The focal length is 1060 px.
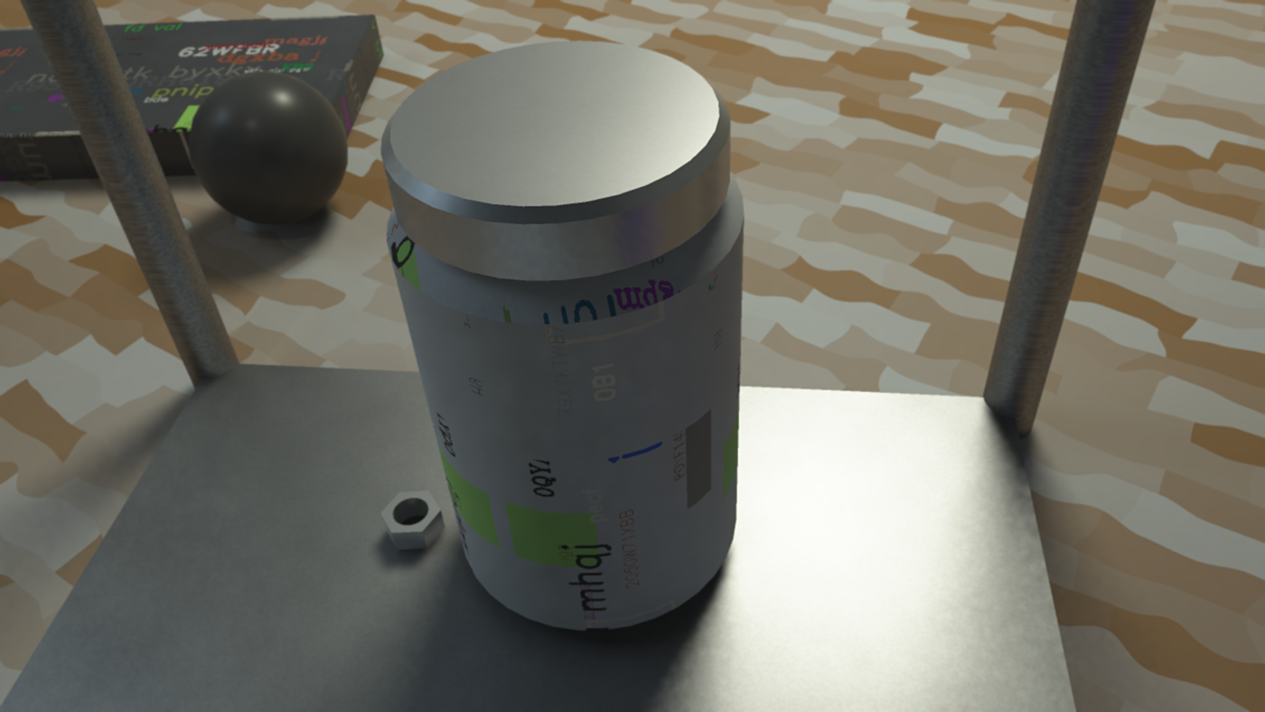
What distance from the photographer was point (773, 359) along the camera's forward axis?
12.45 inches

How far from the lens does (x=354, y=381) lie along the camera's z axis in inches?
12.00

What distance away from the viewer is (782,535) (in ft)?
0.84

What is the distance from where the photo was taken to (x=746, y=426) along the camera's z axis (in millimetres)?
283

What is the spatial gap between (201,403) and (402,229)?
142 mm

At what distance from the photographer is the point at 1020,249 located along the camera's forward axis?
9.95 inches

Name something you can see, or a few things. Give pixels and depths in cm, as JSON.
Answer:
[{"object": "ball", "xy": [268, 147], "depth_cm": 34.7}, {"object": "jar", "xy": [576, 321], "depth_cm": 17.3}]

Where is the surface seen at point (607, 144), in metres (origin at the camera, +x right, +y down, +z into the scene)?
(-0.004, -0.035, 0.176)

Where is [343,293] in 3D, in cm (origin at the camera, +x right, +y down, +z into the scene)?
(-9.6, -2.1, 35.1)

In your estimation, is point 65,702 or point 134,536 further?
point 134,536

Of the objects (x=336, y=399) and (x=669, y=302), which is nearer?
(x=669, y=302)

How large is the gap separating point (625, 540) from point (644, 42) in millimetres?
321

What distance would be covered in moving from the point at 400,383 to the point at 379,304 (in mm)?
52

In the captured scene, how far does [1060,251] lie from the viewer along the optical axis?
0.24 meters

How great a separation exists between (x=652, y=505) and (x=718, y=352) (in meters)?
0.03

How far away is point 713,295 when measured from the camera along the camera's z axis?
18.6cm

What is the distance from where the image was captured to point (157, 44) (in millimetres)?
455
